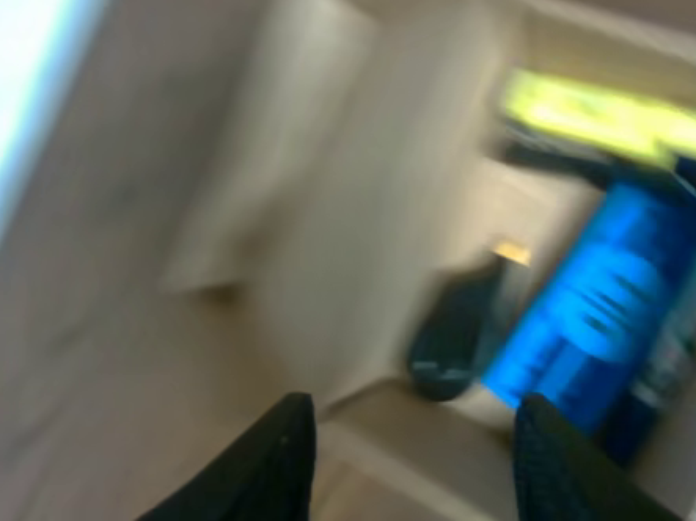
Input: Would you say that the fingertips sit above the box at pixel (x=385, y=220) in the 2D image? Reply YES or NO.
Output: NO
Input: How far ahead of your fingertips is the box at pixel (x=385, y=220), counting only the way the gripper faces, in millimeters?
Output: about 211 mm
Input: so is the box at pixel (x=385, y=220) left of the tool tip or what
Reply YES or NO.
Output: YES
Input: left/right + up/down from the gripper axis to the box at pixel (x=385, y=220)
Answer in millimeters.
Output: left by 14 mm / down by 53 mm
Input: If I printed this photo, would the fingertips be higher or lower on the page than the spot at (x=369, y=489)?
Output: higher
